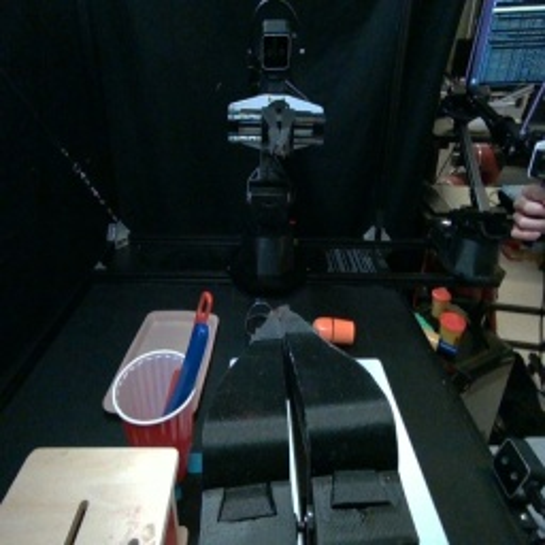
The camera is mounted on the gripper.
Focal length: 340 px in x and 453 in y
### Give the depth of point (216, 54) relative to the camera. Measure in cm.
About 80.9 cm.

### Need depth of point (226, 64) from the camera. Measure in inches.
About 32.1 in.

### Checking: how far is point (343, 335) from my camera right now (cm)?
About 58.1 cm.

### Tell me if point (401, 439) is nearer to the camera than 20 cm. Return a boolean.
True

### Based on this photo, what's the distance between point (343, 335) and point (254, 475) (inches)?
About 20.8 in.

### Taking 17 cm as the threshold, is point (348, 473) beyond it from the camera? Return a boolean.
False

